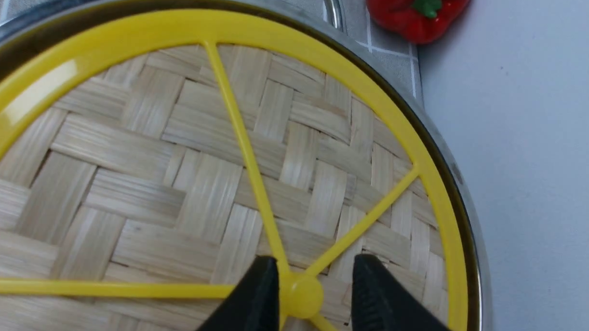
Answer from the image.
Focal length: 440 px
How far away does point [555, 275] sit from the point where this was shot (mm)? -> 260
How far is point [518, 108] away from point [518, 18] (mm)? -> 60
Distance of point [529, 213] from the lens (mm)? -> 277
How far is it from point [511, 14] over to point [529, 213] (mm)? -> 134
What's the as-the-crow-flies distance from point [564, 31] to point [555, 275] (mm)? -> 148
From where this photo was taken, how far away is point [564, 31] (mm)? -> 263
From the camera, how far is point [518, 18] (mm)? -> 291
